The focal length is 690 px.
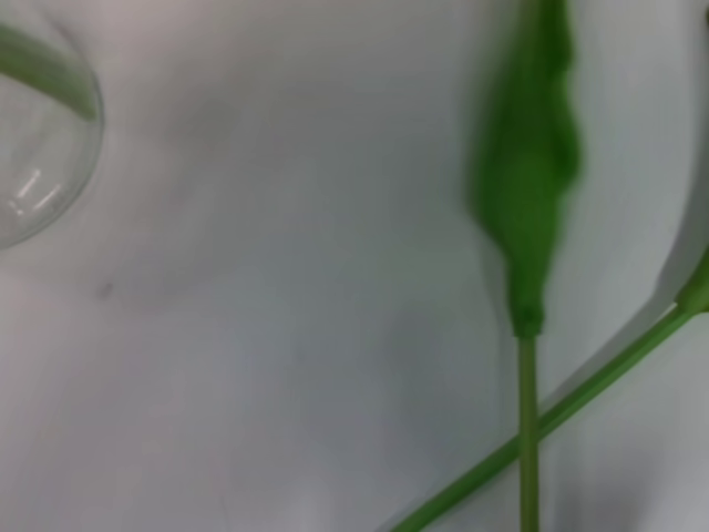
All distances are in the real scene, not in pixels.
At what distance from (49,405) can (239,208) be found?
8.0 centimetres

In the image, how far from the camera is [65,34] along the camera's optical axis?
20.2 centimetres

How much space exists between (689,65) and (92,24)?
0.582 ft

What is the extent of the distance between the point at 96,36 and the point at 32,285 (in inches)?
2.96

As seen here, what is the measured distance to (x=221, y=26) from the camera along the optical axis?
0.668 ft

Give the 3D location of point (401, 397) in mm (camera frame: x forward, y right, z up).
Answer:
(206, 20, -41)

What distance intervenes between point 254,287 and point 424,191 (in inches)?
2.31

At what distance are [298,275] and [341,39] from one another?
0.234 ft

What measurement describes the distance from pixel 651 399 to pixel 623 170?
69mm

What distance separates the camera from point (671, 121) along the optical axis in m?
0.208

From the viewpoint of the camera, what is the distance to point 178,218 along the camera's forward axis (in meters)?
0.204

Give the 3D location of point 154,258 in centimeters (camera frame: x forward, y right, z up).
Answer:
(20.3, -5.4, 0.0)

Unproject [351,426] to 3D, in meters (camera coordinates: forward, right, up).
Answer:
(0.206, 0.005, -0.050)

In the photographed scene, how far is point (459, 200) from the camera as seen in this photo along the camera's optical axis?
8.14 inches

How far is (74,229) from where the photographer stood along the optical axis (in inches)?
7.96

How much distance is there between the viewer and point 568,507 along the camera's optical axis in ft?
0.678

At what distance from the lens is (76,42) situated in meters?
0.202

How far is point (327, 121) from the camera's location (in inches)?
8.07
